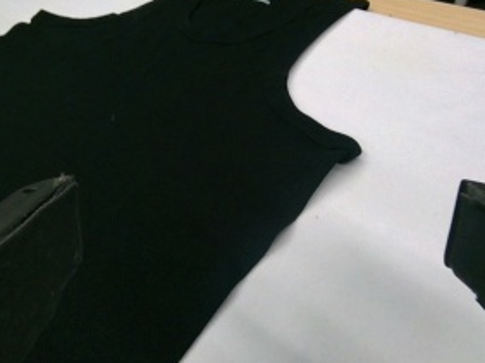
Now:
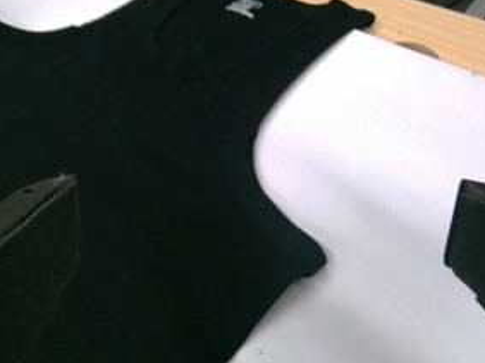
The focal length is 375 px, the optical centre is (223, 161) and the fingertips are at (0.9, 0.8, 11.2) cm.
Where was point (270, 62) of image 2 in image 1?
[290, 31]
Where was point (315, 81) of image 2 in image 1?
[330, 42]
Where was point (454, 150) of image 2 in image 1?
[449, 80]
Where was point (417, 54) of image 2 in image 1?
[408, 22]
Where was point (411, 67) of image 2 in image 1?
[405, 30]
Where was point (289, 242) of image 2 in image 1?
[328, 139]
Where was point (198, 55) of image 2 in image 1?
[228, 29]
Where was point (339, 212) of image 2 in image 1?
[364, 120]
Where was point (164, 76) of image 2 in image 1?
[201, 43]
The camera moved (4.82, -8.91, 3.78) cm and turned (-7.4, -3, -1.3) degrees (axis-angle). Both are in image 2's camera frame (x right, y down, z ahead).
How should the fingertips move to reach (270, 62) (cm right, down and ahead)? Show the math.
Same point in image 1: (290, 31)
Lens distortion: small
Corrected for the turn = (290, 31) rotated by (7.4, 3, 1.3) degrees = (319, -26)
Disparity in y = -26 − 62 = -88 px
Pixels from centre = -26 − 161 = -187 px
Depth = (focal length × move down − pixels from centre × move ahead) / disparity = (375 × (-8.91) − (-187) × 3.78) / (-88) = (-3341.25 − (-706.86)) / (-88) = -2634.39 / (-88) = 29.9 cm
Right of the camera = (x − centre x) × depth / focal length = (270 − 223) × 29.9 / 375 = 3.7 cm
Down from the camera = (y − centre y) × depth / focal length = (62 − 161) × 29.9 / 375 = -7.9 cm
Offset = (right, down, depth) − fingertips = (3.7, -7.9, 29.9) − (0.9, 0.8, 11.2) = (2.8, -8.7, 18.7) cm
Would the fingertips close on that exact spot? no
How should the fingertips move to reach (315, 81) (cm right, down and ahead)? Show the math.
Same point in image 1: (330, 42)
Lens distortion: small
Corrected for the turn = (330, 42) rotated by (7.4, 3, 1.3) degrees = (361, -14)
Disparity in y = -14 − 81 = -95 px
Pixels from centre = -14 − 161 = -175 px
Depth = (focal length × move down − pixels from centre × move ahead) / disparity = (375 × (-8.91) − (-175) × 3.78) / (-95) = (-3341.25 − (-661.5)) / (-95) = -2679.75 / (-95) = 28.2 cm
Right of the camera = (x − centre x) × depth / focal length = (315 − 223) × 28.2 / 375 = 6.9 cm
Down from the camera = (y − centre y) × depth / focal length = (81 − 161) × 28.2 / 375 = -6.0 cm
Offset = (right, down, depth) − fingertips = (6.9, -6.0, 28.2) − (0.9, 0.8, 11.2) = (6.0, -6.8, 17.0) cm
Would the fingertips close on that exact spot? no
